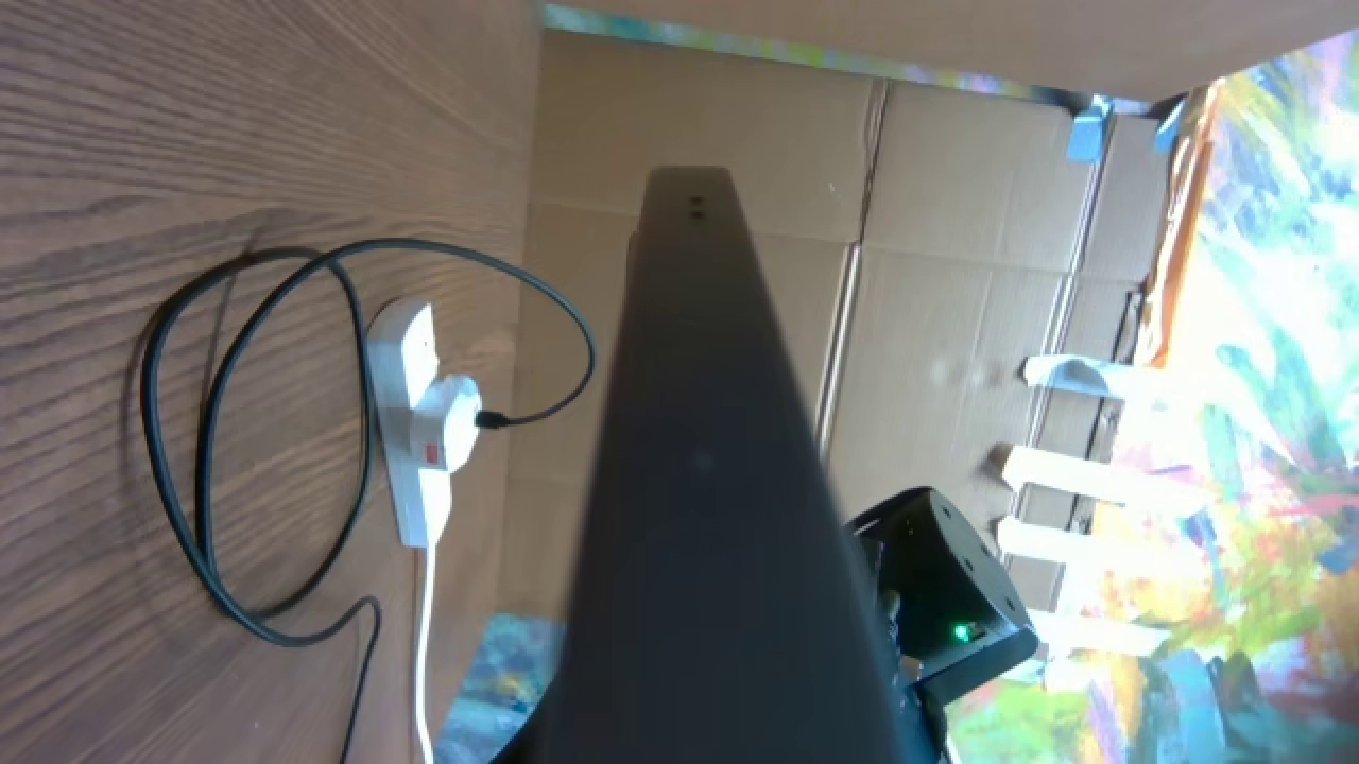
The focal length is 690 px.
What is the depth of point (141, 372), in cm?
24.2
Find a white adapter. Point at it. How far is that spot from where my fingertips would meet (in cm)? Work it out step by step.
Where the fingertips would meet: pixel (674, 627), depth ≈ 9.5 cm
White adapter: pixel (427, 404), depth ≈ 47.0 cm
Forward = object depth - fingertip depth = 47.0 - 9.5 = 37.5 cm
Right of the fingertips ≈ -17.2 cm
Down from the fingertips ≈ -1.9 cm
Straight-line distance = √(forward² + right² + down²) = √(37.5² + (-17.2)² + (-1.9)²) = 41.3 cm
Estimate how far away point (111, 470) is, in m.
0.234
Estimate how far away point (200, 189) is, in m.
0.262
